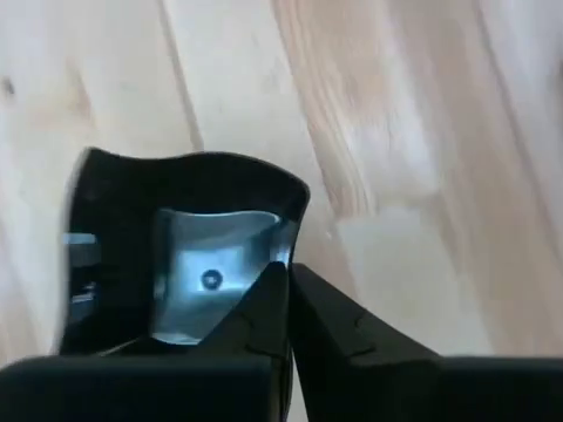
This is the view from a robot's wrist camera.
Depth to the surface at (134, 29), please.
16 cm

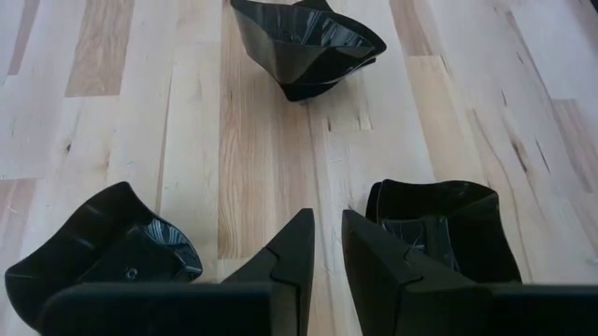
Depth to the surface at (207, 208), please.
23 cm

